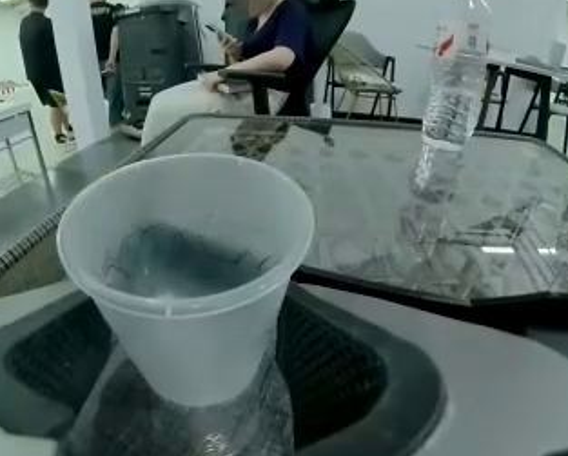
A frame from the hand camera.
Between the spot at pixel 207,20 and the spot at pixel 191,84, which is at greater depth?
the spot at pixel 207,20
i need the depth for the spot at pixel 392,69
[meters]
1.89 m
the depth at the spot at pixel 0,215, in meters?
1.02 m
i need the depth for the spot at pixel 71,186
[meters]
1.29 m
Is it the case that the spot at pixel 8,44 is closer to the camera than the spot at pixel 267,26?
no
